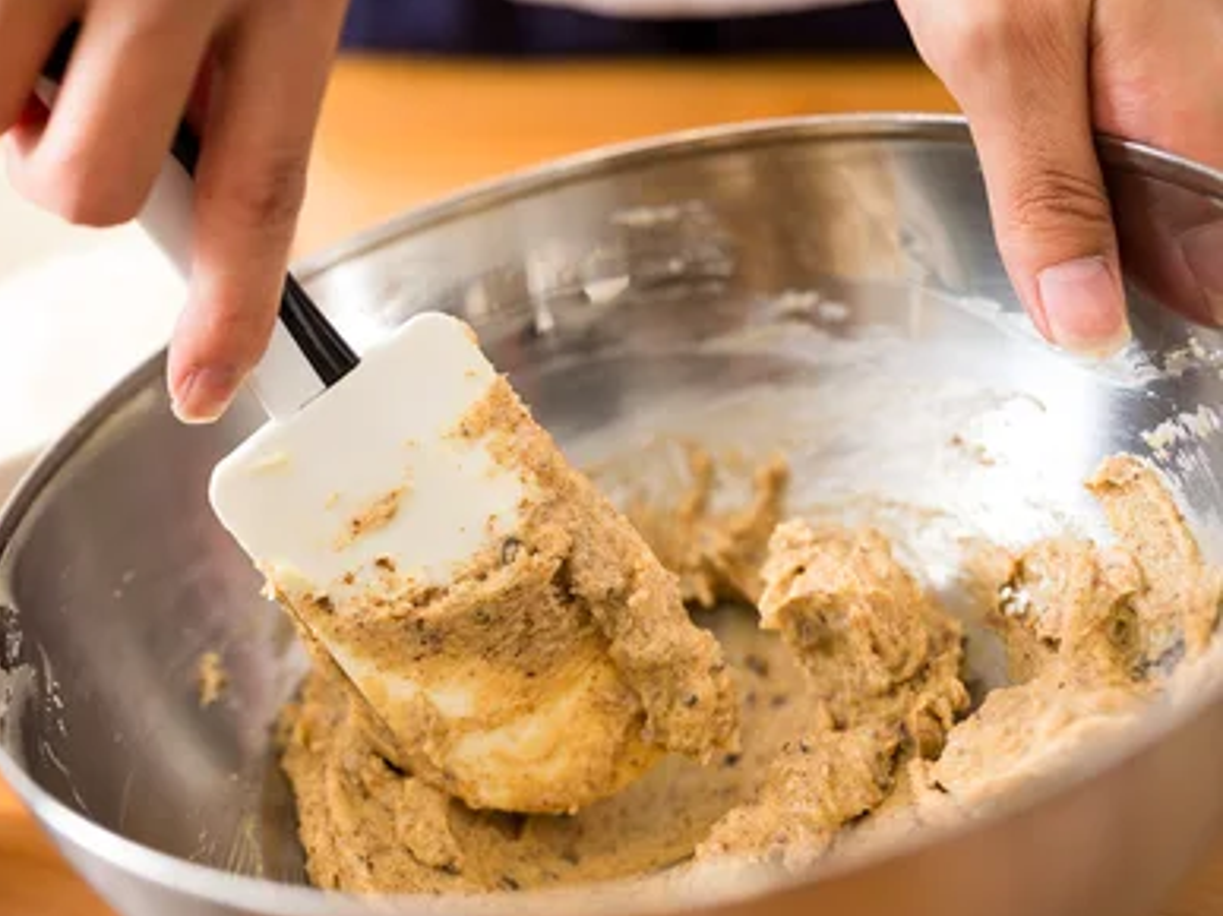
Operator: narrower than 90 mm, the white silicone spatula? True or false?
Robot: true
